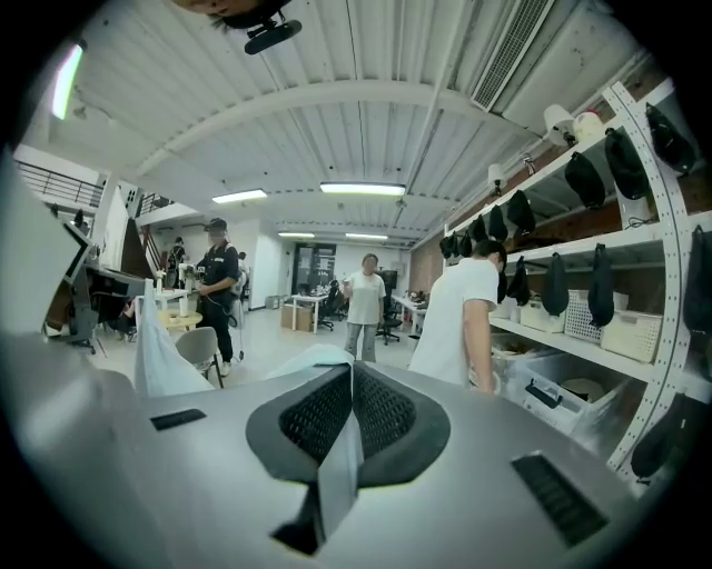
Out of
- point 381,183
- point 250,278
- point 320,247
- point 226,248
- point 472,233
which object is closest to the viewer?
point 472,233

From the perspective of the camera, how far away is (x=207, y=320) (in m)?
1.359

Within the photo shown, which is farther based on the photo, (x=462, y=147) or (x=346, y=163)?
(x=346, y=163)

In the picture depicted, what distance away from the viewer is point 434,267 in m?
3.749

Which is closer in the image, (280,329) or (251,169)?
(251,169)

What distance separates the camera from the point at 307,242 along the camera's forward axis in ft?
18.114

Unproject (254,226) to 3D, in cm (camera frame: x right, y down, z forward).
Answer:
(-300.0, -163.2, 437.5)

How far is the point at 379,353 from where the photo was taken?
261.4 cm

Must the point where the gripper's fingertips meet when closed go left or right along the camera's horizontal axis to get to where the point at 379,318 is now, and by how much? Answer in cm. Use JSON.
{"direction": "right", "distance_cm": 30.5}

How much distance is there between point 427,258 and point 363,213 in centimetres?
204.8

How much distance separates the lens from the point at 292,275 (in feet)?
18.555

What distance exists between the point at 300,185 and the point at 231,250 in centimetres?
196.3

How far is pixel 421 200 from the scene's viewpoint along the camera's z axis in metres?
2.867

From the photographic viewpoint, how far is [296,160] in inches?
80.94

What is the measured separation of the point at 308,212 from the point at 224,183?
2.101 m

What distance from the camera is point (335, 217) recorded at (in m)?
4.364

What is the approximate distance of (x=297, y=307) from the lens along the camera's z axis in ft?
11.137

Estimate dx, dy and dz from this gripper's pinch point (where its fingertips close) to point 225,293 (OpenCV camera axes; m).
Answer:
(-1.316, 0.073, 1.341)

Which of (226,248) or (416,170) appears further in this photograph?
(416,170)

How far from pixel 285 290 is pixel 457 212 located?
5.527 meters

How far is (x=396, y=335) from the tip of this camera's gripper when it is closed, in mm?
3799

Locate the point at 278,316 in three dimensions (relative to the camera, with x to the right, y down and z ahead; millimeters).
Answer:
(-2123, 949, 4314)

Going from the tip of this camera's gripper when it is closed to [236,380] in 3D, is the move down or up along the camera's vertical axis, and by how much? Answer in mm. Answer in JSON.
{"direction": "down", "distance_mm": 1013}

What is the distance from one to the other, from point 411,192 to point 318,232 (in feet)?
10.459

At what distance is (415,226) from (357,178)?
2486 mm

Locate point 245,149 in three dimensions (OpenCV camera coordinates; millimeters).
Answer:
(-1515, -1808, 1691)

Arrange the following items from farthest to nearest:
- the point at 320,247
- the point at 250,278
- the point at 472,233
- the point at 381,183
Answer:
the point at 320,247, the point at 250,278, the point at 381,183, the point at 472,233
